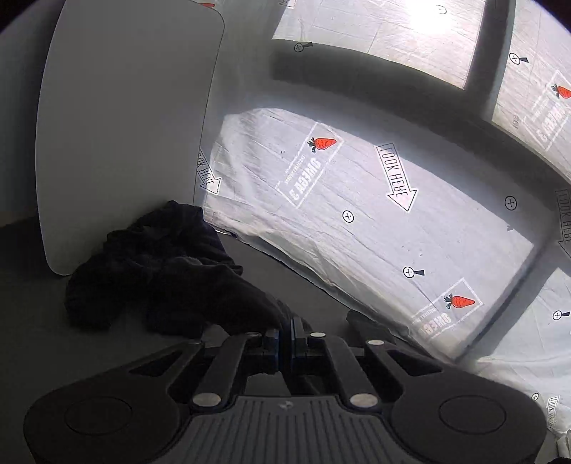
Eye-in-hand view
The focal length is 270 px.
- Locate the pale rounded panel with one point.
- x=121, y=125
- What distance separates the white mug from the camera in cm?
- No white mug in view.
